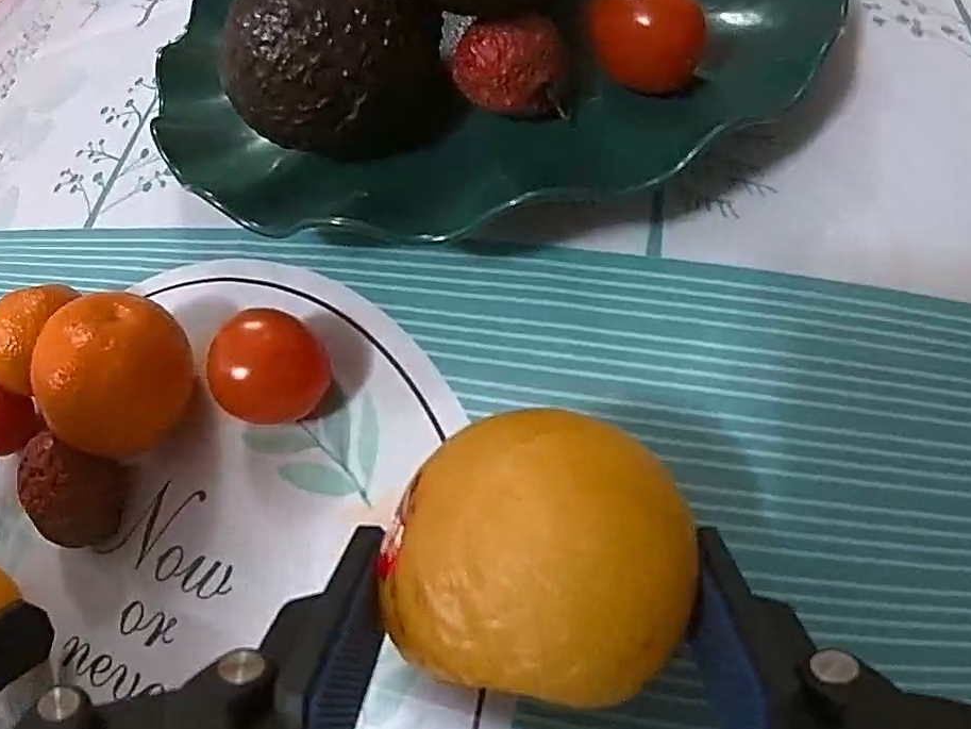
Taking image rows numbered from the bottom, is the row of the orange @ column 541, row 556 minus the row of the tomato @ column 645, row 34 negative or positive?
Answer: Negative
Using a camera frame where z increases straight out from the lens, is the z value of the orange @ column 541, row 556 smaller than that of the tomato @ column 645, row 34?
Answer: Yes
